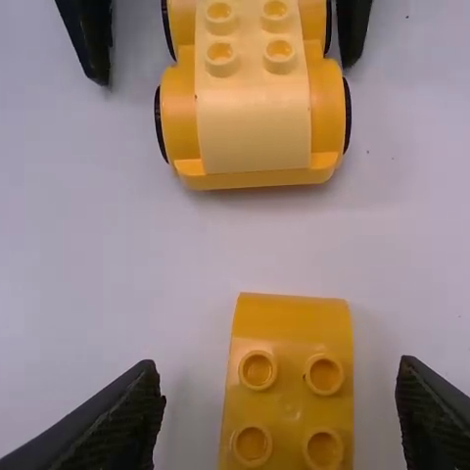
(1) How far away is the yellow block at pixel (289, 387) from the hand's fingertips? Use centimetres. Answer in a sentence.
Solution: Right now, the yellow block at pixel (289, 387) is 0.3 cm from the gripper tips.
